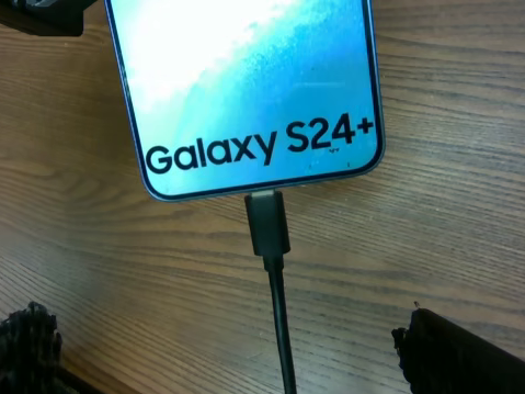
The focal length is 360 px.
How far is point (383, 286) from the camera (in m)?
0.251
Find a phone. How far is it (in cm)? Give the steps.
Pixel: (251, 71)
Edge pixels: (126, 102), (377, 74)
Span in pixels = sqrt((377 - 126)^2 + (102 - 74)^2) = 253 px
Actual span: about 7.4 cm
Distance = focal length * actual span / span in pixels = 360 * 7.4 / 253 = 10.5 cm
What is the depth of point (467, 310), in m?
0.229
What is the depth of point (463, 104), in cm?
23.4
